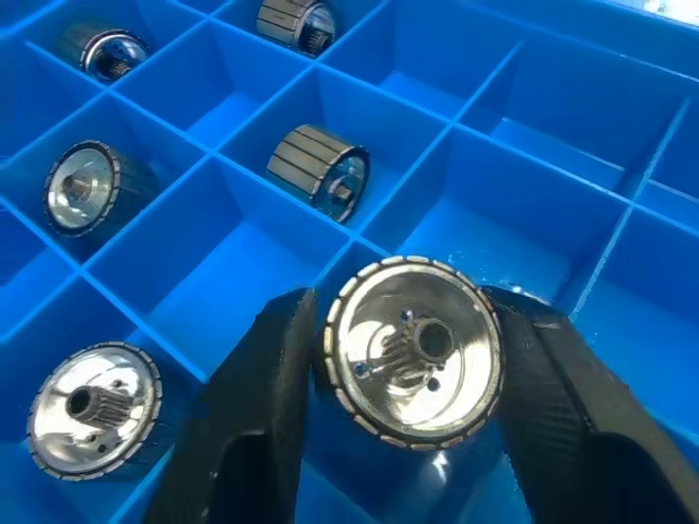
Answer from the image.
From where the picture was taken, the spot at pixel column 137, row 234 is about 12.7 centimeters away.
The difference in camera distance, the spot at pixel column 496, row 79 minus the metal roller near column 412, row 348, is 6.0 centimeters.
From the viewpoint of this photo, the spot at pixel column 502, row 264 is 14.4 centimeters away.
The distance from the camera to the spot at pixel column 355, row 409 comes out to 8.3 centimeters.
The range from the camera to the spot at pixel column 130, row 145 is 16.4 centimeters.
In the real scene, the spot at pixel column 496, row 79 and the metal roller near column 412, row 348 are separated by 10.8 centimeters, point to point.
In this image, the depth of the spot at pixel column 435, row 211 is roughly 15.5 centimeters.
